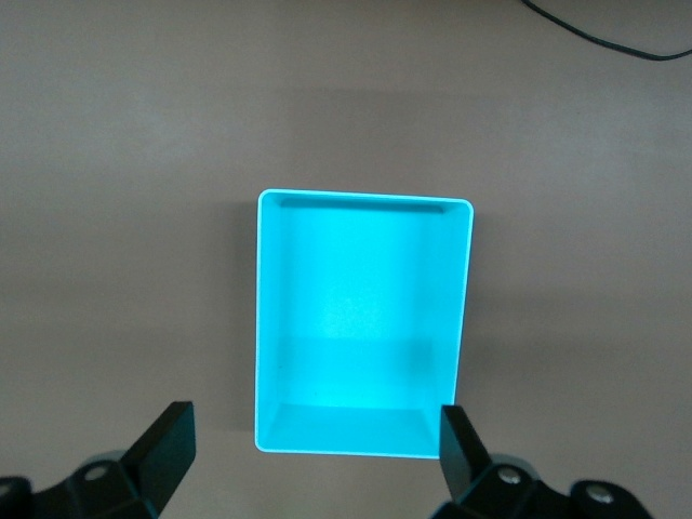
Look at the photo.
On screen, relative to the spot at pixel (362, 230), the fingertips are lower.
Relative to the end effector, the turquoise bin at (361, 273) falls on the right.
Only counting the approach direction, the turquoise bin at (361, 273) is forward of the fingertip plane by 14.8 inches.
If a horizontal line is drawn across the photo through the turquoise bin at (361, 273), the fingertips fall below it.
